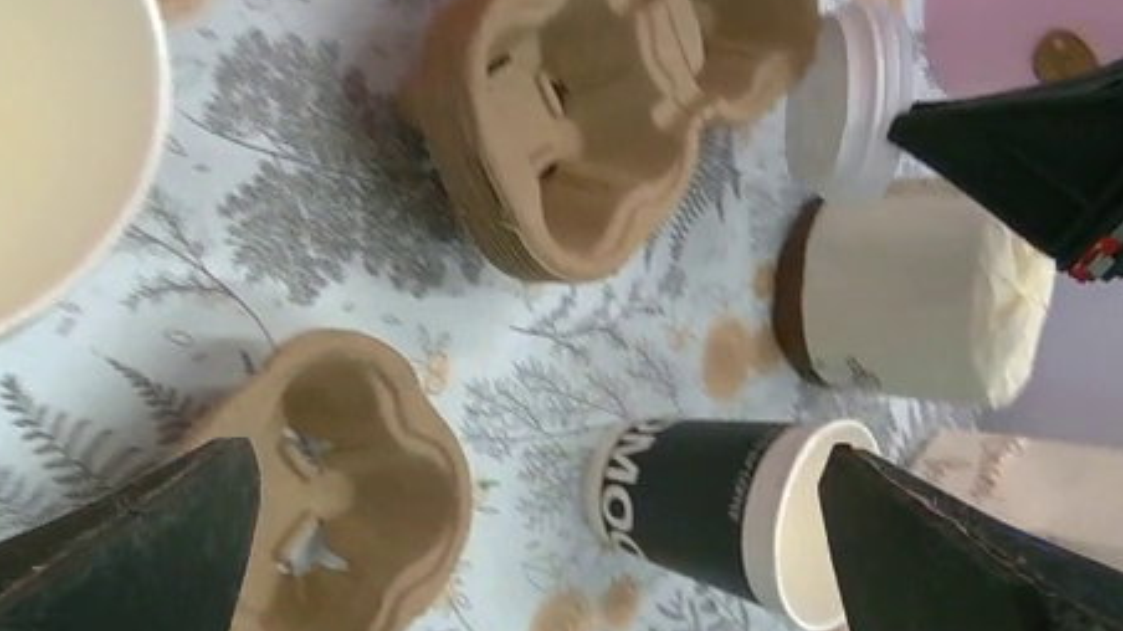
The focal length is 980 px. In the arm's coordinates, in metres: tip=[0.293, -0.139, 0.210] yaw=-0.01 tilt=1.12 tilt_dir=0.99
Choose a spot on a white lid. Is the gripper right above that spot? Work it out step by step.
White lid: at (858, 83)
Going straight down, the gripper lands at: (49, 395)
Offset right in the image ≈ 0.269 m
Offset up in the image ≈ 0.120 m
Image right, in the arm's axes = (cos(yaw), sin(yaw)) = (cos(-0.01), sin(-0.01)) = (1.000, -0.010)
Image up, in the arm's axes = (-sin(yaw), cos(yaw)) = (0.010, 1.000)
Move = offset right × image right + offset up × image up = 0.269 × (1.000, -0.010) + 0.120 × (0.010, 1.000) = (0.270, 0.117) m
Goal = tip + move = (0.293, -0.139) + (0.270, 0.117) = (0.563, -0.022) m
Distance to move = √(0.270² + 0.117²) = 0.294 m
Lined up (within 0.02 m)? 0.294 ≥ 0.02, so no
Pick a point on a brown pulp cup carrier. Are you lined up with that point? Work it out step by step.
Brown pulp cup carrier: at (565, 83)
Going straight down, the gripper lands at: (49, 395)
Offset right in the image ≈ 0.173 m
Offset up in the image ≈ 0.114 m
Image right, in the arm's axes = (cos(yaw), sin(yaw)) = (cos(-0.01), sin(-0.01)) = (1.000, -0.010)
Image up, in the arm's axes = (-sin(yaw), cos(yaw)) = (0.010, 1.000)
Move = offset right × image right + offset up × image up = 0.173 × (1.000, -0.010) + 0.114 × (0.010, 1.000) = (0.174, 0.112) m
Goal = tip + move = (0.293, -0.139) + (0.174, 0.112) = (0.467, -0.027) m
Distance to move = √(0.174² + 0.112²) = 0.207 m
Lined up (within 0.02 m)? 0.207 ≥ 0.02, so no
